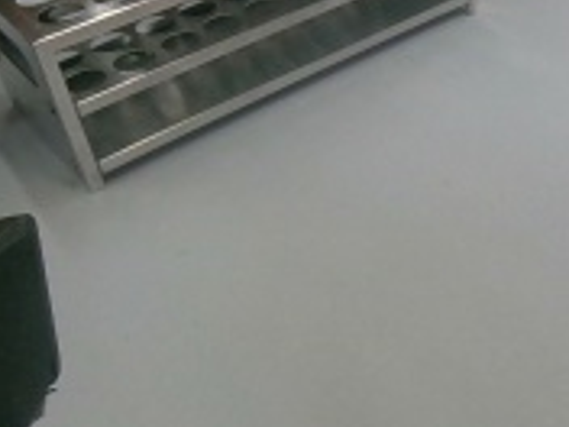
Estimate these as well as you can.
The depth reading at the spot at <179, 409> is 8.9 inches.
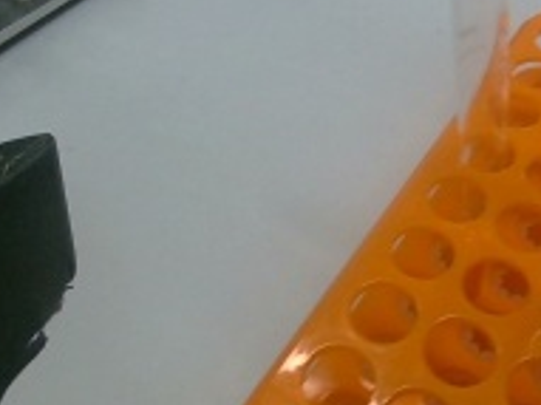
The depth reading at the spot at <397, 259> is 7.0 inches.
